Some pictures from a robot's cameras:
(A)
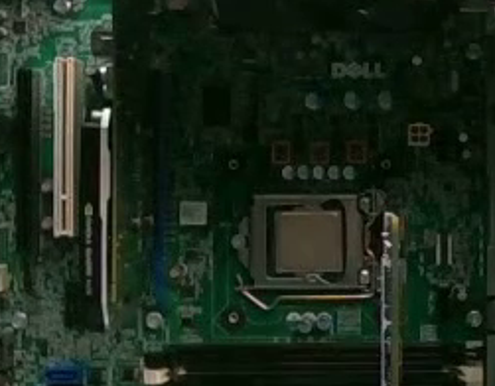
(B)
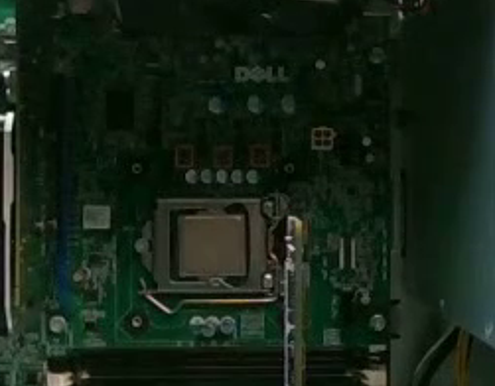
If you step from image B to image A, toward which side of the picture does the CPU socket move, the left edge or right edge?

right edge

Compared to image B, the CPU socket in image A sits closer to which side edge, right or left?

right

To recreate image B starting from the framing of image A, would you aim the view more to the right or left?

right

